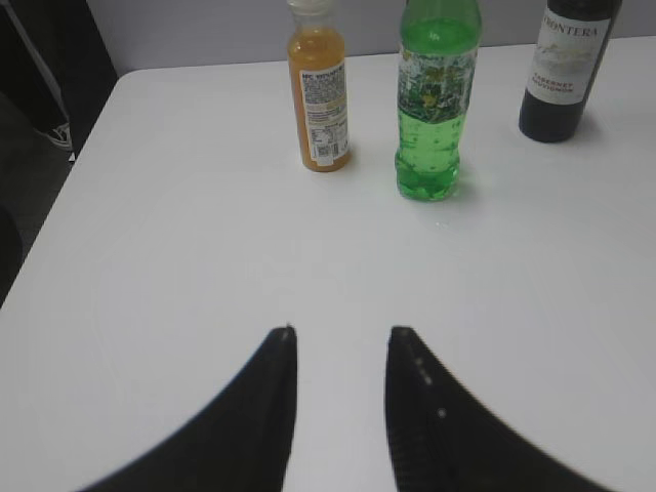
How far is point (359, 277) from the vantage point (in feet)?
1.38

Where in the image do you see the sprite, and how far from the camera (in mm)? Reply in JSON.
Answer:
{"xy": [436, 114], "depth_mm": 393}

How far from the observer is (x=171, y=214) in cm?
48.5

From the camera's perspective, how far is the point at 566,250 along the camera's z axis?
422 millimetres

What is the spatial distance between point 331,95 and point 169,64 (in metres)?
0.32

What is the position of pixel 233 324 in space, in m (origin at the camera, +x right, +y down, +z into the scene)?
(-0.078, 0.074, 0.399)

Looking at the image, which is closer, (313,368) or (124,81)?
(313,368)

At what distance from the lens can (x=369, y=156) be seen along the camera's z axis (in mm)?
530

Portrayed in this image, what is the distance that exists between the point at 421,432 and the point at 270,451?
2.5 centimetres

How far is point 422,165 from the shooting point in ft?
1.45

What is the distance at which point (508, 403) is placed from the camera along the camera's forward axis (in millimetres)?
340

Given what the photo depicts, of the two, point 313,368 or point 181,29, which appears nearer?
point 313,368

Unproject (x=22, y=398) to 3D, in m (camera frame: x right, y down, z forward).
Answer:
(-0.221, 0.119, 0.363)

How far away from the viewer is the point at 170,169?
0.53 metres

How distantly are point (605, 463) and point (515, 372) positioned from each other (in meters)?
0.07

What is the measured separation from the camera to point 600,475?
1.007ft

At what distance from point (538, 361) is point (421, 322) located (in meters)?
0.09

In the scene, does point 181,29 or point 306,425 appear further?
point 181,29
